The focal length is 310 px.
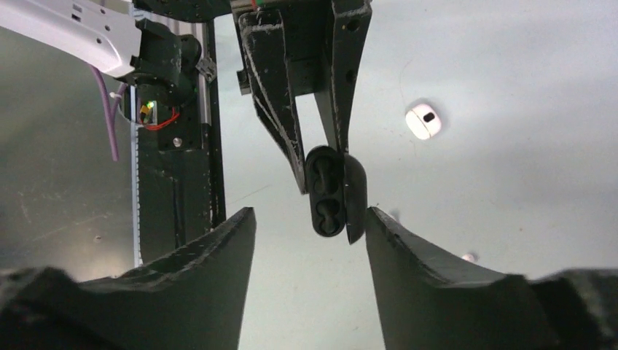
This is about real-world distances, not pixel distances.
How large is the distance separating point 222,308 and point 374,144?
439 millimetres

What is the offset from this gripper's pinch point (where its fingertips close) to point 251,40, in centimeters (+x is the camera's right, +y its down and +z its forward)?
(-3.0, -8.6, 1.0)

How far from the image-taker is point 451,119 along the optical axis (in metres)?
0.503

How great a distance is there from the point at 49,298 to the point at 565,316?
0.198 feet

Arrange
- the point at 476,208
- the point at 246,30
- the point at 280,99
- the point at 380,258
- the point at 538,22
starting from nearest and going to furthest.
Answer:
1. the point at 380,258
2. the point at 246,30
3. the point at 280,99
4. the point at 476,208
5. the point at 538,22

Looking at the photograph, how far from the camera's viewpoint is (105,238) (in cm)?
49.9

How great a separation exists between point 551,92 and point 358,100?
0.313m

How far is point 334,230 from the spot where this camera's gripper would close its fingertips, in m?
0.074

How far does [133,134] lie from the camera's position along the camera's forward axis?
0.520 meters

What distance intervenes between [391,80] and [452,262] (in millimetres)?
479

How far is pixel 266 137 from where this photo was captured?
51.2 centimetres

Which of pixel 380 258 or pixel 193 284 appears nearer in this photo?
pixel 193 284

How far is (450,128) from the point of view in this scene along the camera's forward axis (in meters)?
0.501

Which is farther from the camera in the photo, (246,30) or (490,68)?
(490,68)

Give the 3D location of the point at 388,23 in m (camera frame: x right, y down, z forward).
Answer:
(0.129, -0.258, 0.527)

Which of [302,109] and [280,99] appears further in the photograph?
[302,109]

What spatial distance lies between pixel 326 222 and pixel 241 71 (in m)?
0.127

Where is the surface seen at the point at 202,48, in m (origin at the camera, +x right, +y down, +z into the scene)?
(-0.182, -0.212, 0.519)

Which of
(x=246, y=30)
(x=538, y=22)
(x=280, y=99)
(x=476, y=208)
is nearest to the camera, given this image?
(x=246, y=30)

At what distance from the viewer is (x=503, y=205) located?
0.484 m

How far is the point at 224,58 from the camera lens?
531mm

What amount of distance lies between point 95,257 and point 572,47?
2.779ft

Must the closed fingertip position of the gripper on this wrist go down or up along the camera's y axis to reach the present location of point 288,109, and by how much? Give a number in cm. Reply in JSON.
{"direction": "up", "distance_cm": 5.9}

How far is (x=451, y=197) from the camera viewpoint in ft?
1.602

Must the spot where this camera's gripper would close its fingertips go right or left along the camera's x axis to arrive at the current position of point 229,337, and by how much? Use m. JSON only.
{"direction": "left", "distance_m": 0.026}

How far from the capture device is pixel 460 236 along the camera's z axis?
48.1 centimetres

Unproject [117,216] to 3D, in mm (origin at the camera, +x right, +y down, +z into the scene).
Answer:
(-314, 65, 503)
